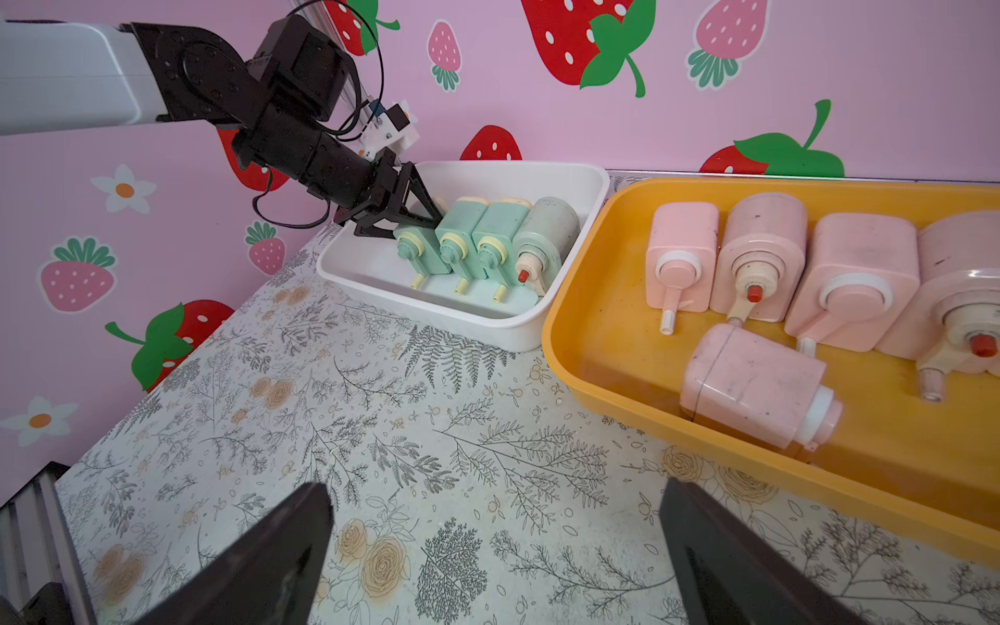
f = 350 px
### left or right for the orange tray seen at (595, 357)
To center on the orange tray seen at (595, 357), the arm must translate right.

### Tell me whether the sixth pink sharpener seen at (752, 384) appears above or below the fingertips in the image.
In the image, the sixth pink sharpener seen at (752, 384) is above the fingertips.

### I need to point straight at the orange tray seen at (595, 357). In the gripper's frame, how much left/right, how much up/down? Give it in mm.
The sideways and vertical offset from the gripper's axis to the orange tray seen at (595, 357) is 97mm to the right and 107mm down.

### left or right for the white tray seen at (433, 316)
To center on the white tray seen at (433, 316), the arm must translate left.

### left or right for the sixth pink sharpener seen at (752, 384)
To center on the sixth pink sharpener seen at (752, 384), the arm must translate right.

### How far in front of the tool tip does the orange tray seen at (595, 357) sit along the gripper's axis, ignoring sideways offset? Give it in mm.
Measured along the approach axis, the fingertips are short of the orange tray seen at (595, 357) by 225mm.

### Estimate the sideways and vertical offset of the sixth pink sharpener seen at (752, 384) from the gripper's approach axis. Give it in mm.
In the tool frame, pointing the fingers straight at the sixth pink sharpener seen at (752, 384) calls for a shift of 154mm to the right and 46mm down.

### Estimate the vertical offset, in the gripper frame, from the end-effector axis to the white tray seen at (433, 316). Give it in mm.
The TCP, moving up or down in gripper coordinates to center on the white tray seen at (433, 316), needs to go 92mm down.

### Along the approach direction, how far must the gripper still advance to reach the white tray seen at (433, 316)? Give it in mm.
Measured along the approach axis, the fingertips are short of the white tray seen at (433, 316) by 273mm.

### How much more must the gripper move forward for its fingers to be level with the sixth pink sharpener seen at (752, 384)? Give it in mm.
The fingertips would come level with the sixth pink sharpener seen at (752, 384) after a forward move of 108mm.

